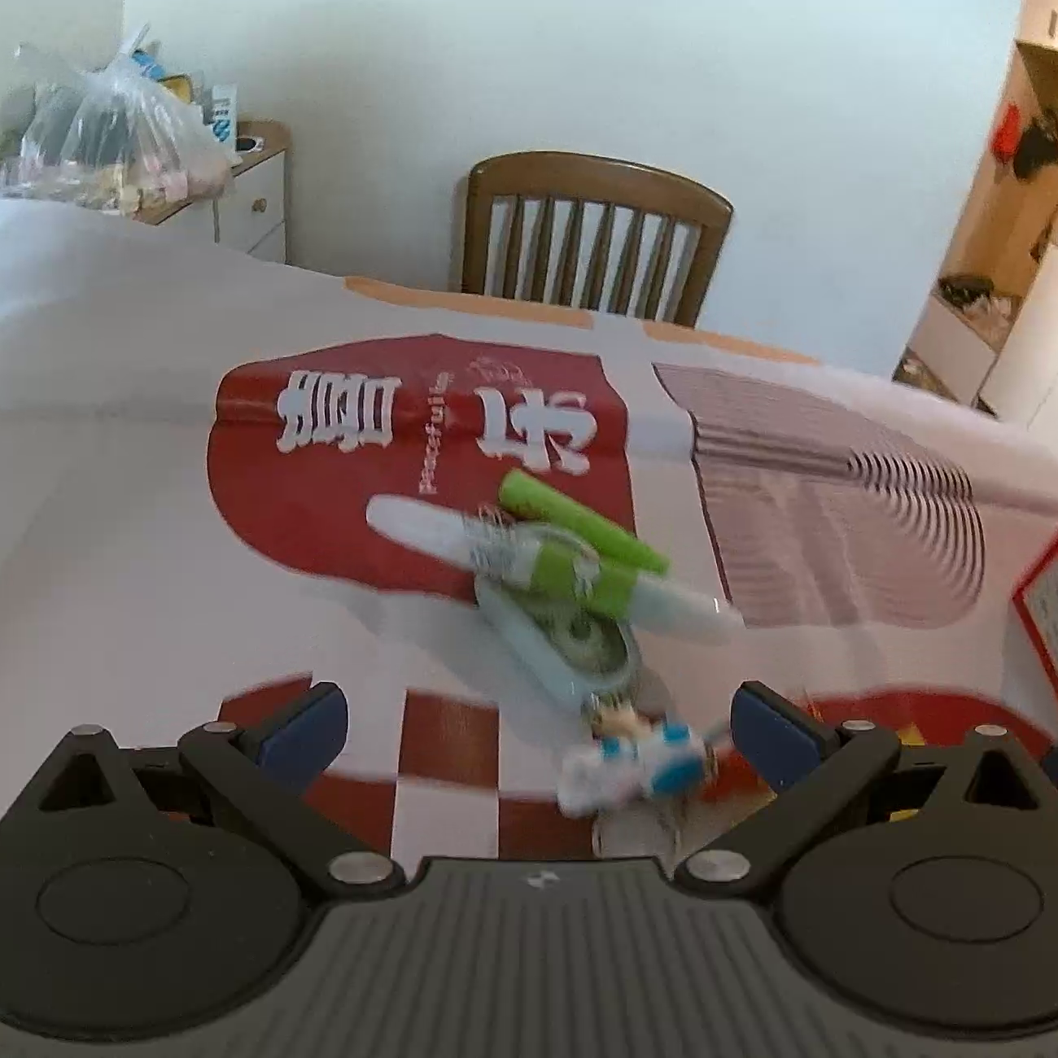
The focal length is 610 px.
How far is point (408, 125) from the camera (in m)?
0.824
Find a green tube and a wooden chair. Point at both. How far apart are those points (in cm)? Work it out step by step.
Green tube: at (584, 518), depth ≈ 25.9 cm
Wooden chair: at (595, 237), depth ≈ 98.4 cm
Gap across the image ≈ 53.9 cm
Depth gap = 98.4 - 25.9 = 72.5 cm
Distance = sqrt(gap across the image^2 + depth gap^2) = sqrt(53.9^2 + 72.5^2) = 90.3 cm
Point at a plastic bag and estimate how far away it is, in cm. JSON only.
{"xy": [108, 155], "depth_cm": 43.1}
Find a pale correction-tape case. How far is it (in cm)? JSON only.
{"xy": [570, 642], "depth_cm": 21.5}
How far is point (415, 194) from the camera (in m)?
0.916
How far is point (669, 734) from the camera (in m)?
0.181
